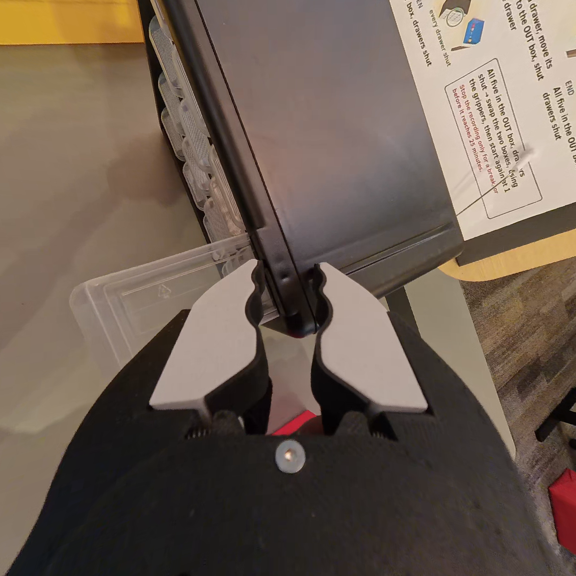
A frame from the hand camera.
camera range to the spot at (x=425, y=575): 1.5 in
camera-to-spot at (x=69, y=218) distance: 11.1 in
the spot at (x=257, y=24) distance from lens: 5.5 in
the spot at (x=163, y=77) z distance from camera: 8.9 in
